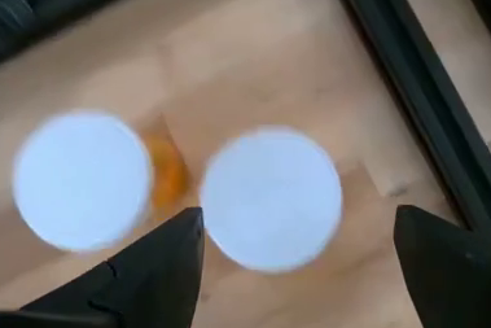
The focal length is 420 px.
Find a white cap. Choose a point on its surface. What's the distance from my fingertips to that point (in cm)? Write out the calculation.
Where the fingertips would meet: pixel (307, 222), depth ≈ 10.9 cm
White cap: pixel (83, 164), depth ≈ 13.6 cm
Forward = object depth - fingertip depth = 13.6 - 10.9 = 2.7 cm
Right of the fingertips ≈ -7.0 cm
Down from the fingertips ≈ -1.4 cm
Straight-line distance = √(forward² + right² + down²) = √(2.7² + (-7.0)² + (-1.4)²) = 7.6 cm
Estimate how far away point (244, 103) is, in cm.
20.1
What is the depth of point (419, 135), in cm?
19.3
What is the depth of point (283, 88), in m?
0.200
